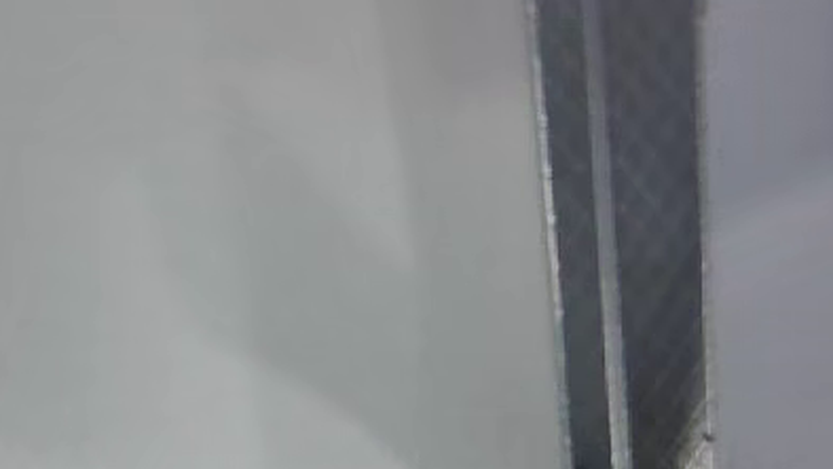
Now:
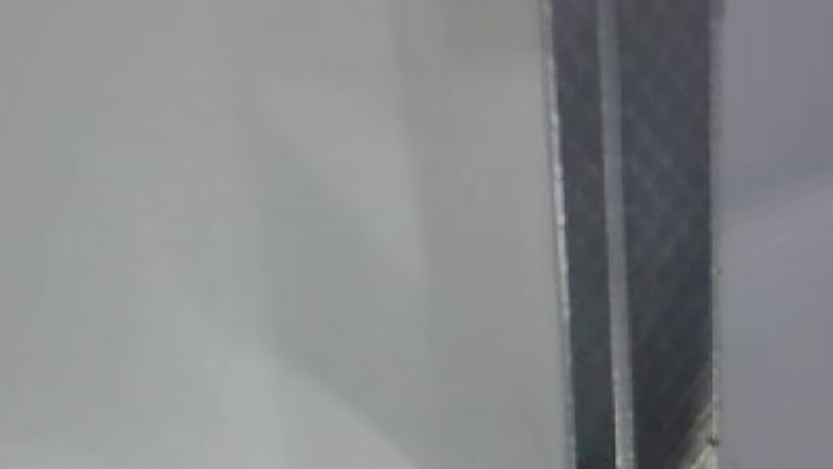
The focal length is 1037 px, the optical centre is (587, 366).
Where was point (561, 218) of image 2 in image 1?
[550, 217]
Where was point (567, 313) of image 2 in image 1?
[558, 310]
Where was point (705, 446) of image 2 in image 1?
[700, 442]
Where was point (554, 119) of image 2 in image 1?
[543, 115]
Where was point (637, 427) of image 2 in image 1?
[629, 424]
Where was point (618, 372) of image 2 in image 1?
[609, 369]
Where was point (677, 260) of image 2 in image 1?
[667, 256]
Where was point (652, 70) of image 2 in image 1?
[640, 65]
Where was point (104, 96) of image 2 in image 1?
[87, 95]
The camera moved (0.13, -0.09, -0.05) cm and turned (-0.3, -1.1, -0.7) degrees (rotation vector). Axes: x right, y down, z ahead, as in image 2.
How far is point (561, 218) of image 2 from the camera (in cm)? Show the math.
In image 1: (550, 217)
Lens distortion: small
With the camera's turn undone = (550, 217) rotated by (0.3, 1.1, 0.7) degrees = (572, 211)
Shift in x = 572 - 561 = 11 px
Pixels from centre = 572 - 587 = -15 px
Depth = (focal length · move right - pixels from centre · move ahead) / shift = (1037 · 0.13 - (-15) · (-0.05)) / 11 = (134.81 - 0.75) / 11 = 134.06 / 11 = 12.2 cm
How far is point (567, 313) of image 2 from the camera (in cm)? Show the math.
In image 1: (558, 310)
Lens distortion: small
With the camera's turn undone = (558, 310) rotated by (0.3, 1.1, 0.7) degrees = (579, 304)
Shift in x = 579 - 567 = 12 px
Pixels from centre = 579 - 587 = -8 px
Depth = (focal length · move right - pixels from centre · move ahead) / shift = (1037 · 0.13 - (-8) · (-0.05)) / 12 = (134.81 - 0.4) / 12 = 134.41 / 12 = 11.2 cm
